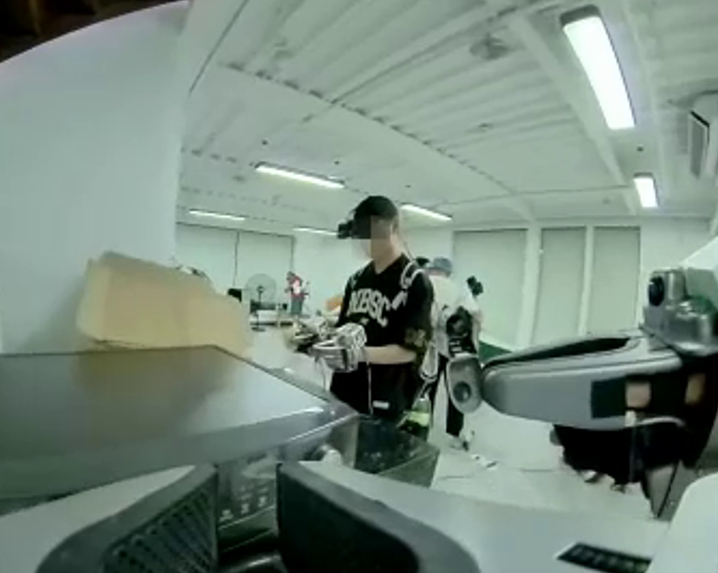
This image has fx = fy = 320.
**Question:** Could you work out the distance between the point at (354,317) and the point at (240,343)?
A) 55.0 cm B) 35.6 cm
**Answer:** A

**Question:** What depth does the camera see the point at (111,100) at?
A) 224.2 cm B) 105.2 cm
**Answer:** B

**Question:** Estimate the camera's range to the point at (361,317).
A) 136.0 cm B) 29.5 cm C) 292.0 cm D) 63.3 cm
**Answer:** A

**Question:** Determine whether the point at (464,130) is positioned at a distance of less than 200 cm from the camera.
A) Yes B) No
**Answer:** B

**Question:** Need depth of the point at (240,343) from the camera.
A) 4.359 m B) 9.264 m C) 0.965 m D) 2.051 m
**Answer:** C

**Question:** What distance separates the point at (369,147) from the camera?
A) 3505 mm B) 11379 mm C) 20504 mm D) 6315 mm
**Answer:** A

